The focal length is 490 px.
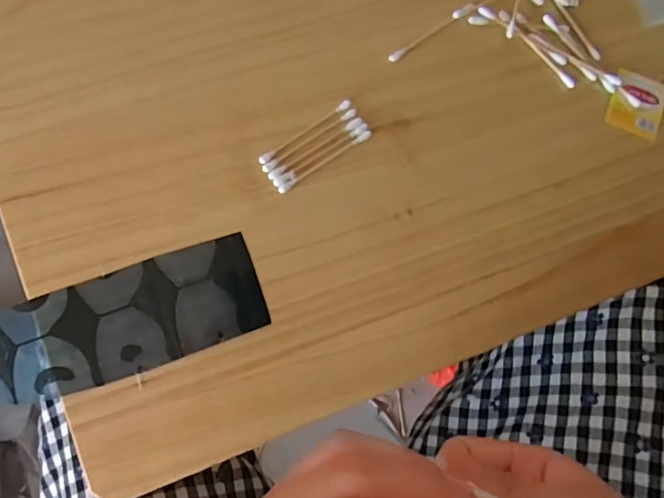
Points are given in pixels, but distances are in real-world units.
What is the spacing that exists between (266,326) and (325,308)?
0.125ft

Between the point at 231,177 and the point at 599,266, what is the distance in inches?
10.20

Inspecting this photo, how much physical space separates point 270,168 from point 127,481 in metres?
0.204

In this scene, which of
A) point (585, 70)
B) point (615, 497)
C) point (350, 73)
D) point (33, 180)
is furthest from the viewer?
point (585, 70)

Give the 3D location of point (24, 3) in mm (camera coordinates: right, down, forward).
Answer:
(-189, -150, 282)

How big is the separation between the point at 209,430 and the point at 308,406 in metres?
0.062

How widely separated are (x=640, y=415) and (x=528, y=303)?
10.5 centimetres

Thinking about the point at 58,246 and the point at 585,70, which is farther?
the point at 585,70

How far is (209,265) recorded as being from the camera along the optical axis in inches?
11.64

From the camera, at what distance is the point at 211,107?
11.95 inches

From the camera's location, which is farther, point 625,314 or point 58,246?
point 625,314

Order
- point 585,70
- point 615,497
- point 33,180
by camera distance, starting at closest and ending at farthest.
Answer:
point 615,497, point 33,180, point 585,70

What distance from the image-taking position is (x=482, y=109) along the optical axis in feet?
1.126

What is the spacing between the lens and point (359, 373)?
30.7 centimetres

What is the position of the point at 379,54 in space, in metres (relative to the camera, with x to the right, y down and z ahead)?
(0.030, -0.129, 0.325)

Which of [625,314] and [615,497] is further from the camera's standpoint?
[625,314]

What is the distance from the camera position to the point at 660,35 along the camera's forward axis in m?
0.372

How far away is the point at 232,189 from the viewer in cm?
30.3

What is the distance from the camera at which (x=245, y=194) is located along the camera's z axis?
0.303 metres

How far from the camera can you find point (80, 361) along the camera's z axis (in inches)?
10.90

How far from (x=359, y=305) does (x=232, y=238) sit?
0.090 meters

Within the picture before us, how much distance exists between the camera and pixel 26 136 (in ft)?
0.917

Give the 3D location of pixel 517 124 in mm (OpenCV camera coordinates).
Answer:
(127, -87, 349)
